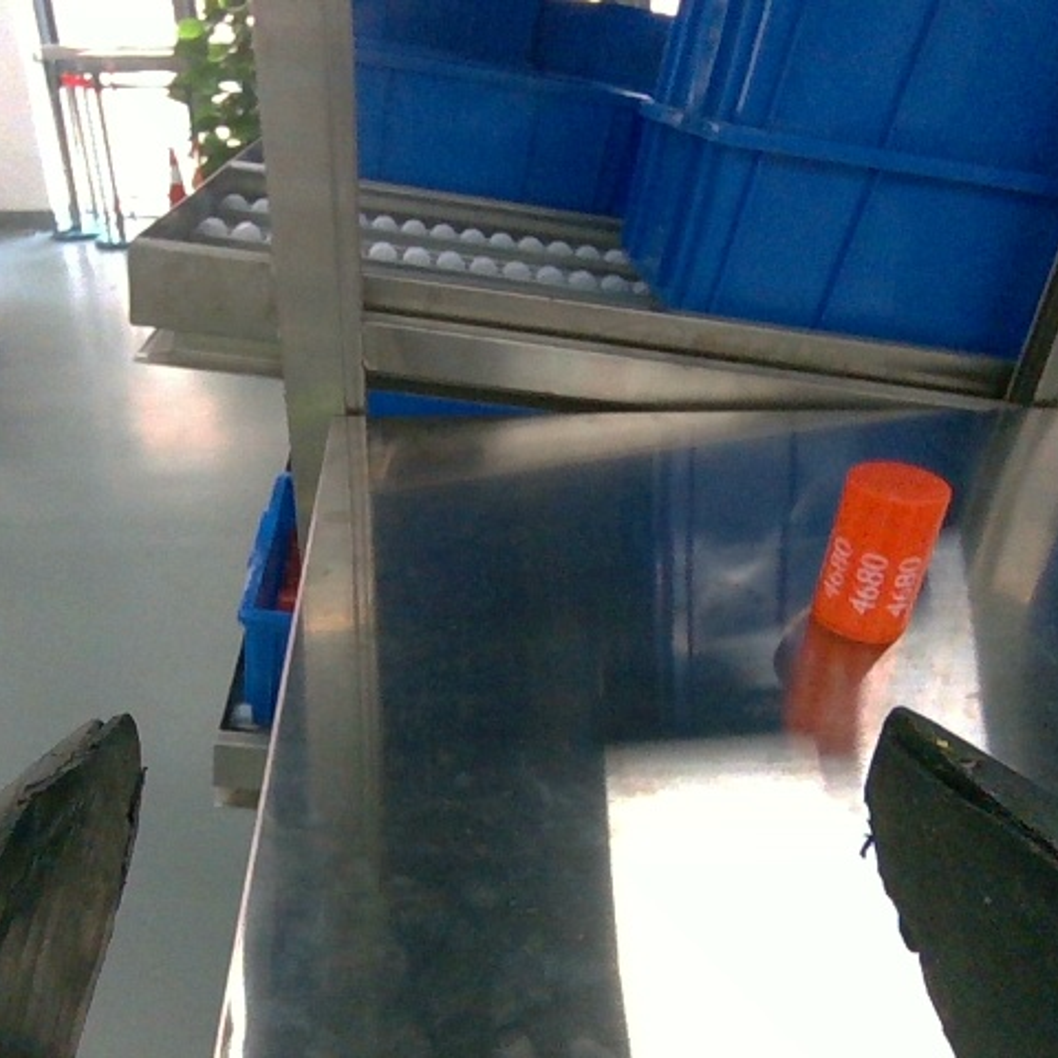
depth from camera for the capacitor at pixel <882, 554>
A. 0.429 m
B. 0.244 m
A

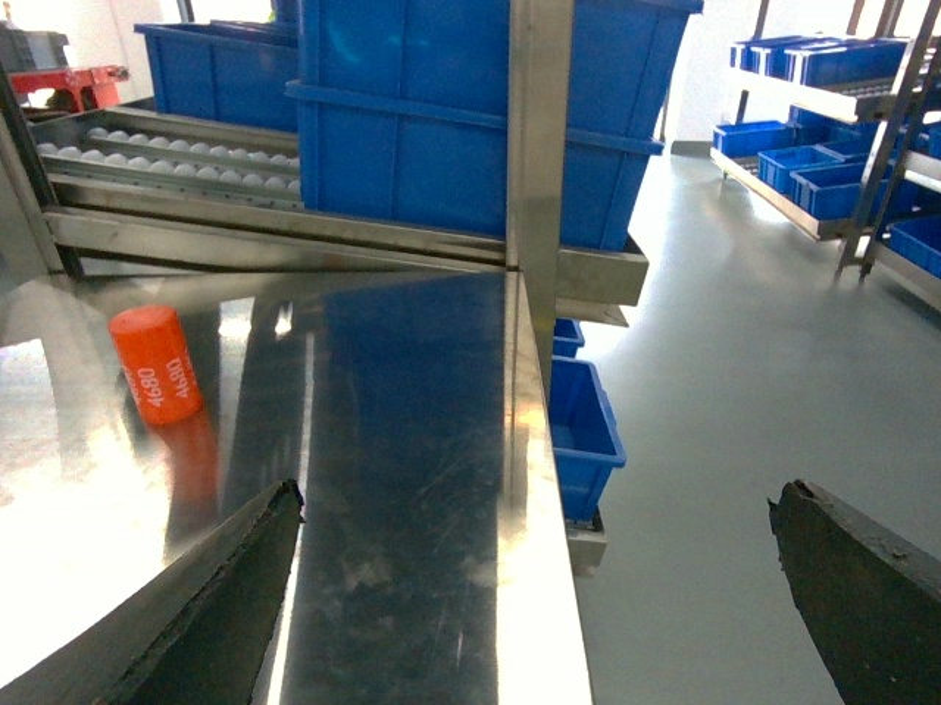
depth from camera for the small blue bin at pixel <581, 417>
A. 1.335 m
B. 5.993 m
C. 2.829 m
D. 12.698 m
A

